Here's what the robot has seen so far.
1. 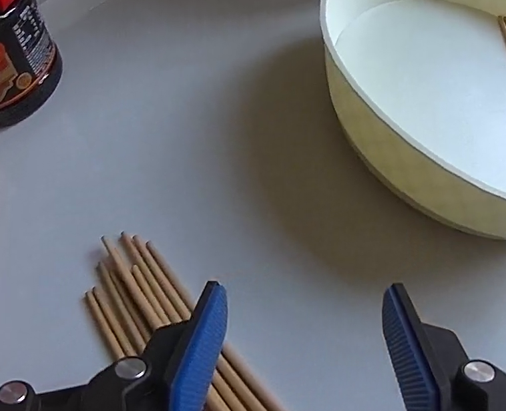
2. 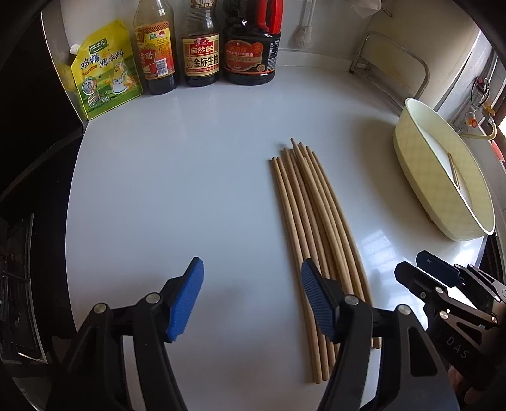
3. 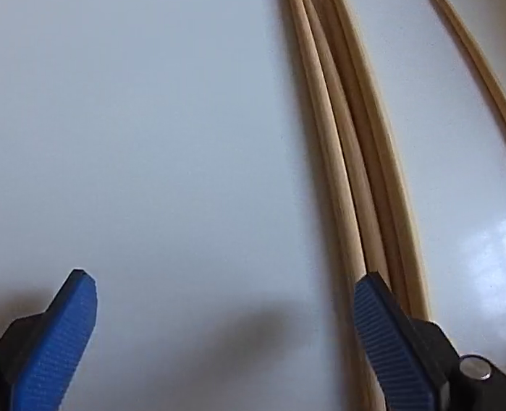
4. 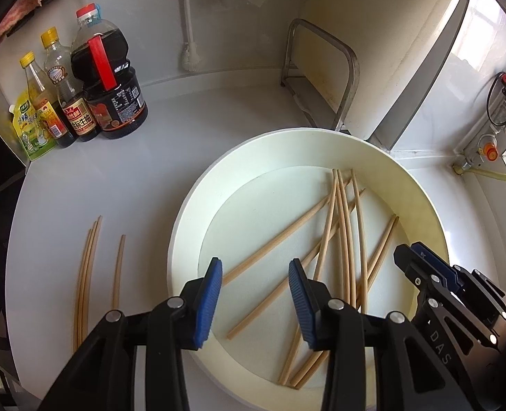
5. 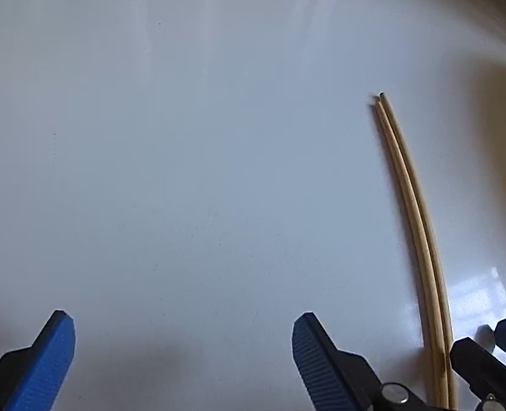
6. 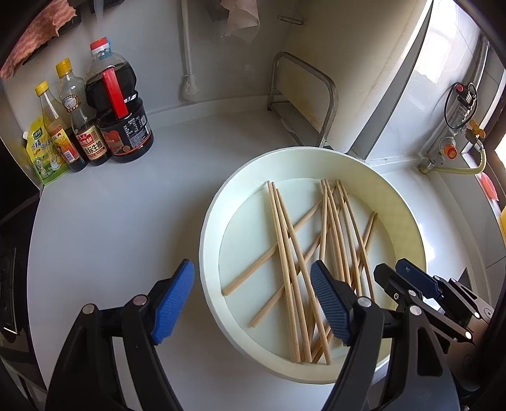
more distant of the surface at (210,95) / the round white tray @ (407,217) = the surface at (210,95)
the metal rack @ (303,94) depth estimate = 29.7 cm
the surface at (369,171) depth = 24.9 cm
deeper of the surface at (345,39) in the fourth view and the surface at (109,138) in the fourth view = the surface at (109,138) in the fourth view
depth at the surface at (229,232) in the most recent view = 24.4 cm
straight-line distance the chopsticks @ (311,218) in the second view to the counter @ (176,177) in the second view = 14.7 cm
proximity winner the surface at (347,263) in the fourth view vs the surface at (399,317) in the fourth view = the surface at (399,317) in the fourth view
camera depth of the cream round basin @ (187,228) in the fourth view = 17.7 cm
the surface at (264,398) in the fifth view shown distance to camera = 14.7 cm
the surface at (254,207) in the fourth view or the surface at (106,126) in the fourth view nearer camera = the surface at (254,207) in the fourth view
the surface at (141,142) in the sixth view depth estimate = 31.8 cm
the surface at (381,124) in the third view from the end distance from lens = 26.8 cm
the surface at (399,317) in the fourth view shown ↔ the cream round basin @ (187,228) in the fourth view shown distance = 16.6 cm
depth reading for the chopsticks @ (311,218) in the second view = 18.2 cm
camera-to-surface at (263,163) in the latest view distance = 24.5 cm
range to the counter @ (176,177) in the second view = 19.6 cm
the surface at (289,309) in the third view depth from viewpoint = 13.7 cm
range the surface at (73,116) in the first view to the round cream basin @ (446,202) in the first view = 29.6 cm
